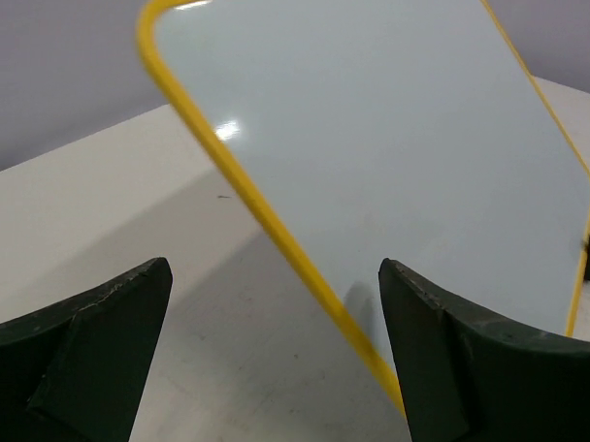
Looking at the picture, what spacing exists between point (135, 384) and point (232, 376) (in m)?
0.123

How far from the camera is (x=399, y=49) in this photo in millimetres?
236

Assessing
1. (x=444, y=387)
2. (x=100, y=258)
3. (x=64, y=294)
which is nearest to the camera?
(x=444, y=387)

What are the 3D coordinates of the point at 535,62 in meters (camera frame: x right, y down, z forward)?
(0.430, -0.284, 0.687)

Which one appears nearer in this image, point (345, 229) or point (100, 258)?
point (345, 229)

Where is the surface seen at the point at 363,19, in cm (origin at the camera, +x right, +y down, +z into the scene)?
(4.0, -11.8, 22.4)

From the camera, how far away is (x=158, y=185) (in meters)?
0.348

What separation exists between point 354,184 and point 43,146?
13.94 inches

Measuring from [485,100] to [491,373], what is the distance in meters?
0.271

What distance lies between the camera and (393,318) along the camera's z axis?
13.2 centimetres

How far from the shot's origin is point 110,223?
1.013 ft

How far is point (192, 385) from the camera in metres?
0.225

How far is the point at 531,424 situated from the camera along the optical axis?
0.199ft

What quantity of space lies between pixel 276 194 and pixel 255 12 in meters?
0.092

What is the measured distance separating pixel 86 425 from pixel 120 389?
18 millimetres

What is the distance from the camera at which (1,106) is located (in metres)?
0.333

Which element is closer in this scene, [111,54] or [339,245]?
[339,245]

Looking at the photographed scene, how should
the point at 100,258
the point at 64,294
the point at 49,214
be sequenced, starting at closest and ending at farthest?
the point at 64,294 < the point at 100,258 < the point at 49,214

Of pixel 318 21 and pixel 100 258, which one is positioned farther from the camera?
pixel 100 258

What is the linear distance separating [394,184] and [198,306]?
0.157m

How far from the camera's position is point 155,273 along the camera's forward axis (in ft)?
0.442

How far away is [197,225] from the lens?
31.8cm

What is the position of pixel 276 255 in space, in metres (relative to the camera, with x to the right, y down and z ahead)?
(-0.015, 0.028, 0.305)
